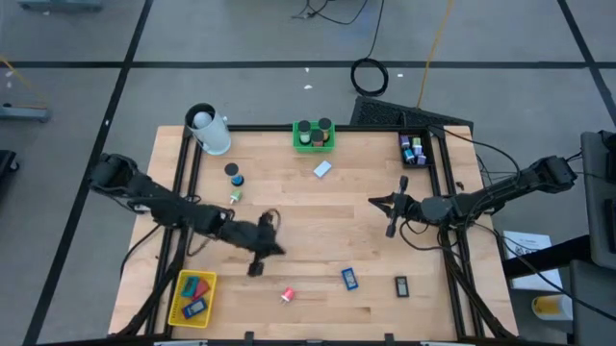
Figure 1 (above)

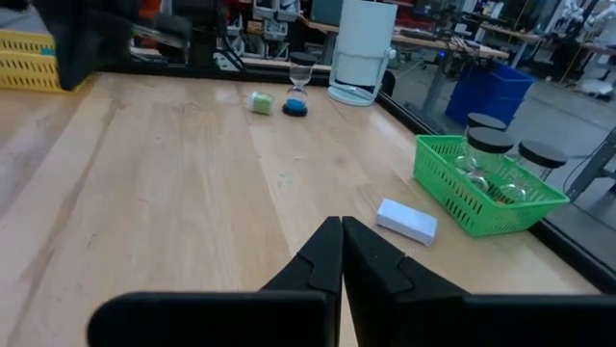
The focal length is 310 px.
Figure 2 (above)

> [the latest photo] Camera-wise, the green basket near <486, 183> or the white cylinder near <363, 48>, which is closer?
The green basket
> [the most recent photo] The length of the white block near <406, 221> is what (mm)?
Roughly 62 millimeters
